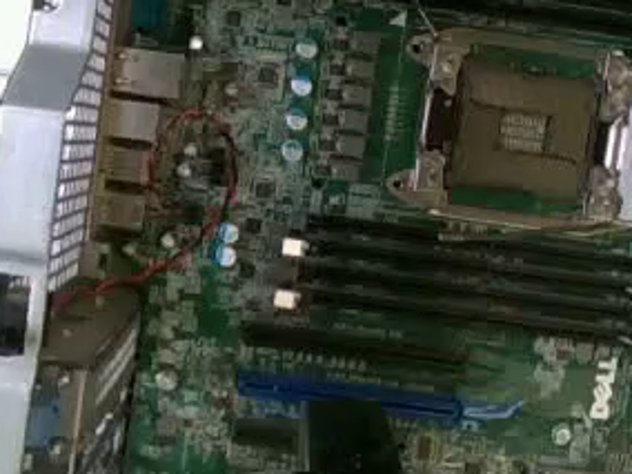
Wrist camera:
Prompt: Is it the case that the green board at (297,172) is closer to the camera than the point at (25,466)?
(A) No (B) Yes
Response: (A)

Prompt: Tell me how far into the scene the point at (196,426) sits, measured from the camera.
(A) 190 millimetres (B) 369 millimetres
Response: (B)

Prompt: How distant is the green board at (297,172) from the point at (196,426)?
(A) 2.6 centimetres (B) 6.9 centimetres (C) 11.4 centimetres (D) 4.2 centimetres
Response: (C)

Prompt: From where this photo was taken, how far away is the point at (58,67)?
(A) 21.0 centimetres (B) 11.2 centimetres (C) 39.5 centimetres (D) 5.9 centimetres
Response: (A)

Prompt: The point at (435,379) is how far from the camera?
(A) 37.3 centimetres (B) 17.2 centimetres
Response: (A)

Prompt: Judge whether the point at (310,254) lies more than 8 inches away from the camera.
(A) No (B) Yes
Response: (B)

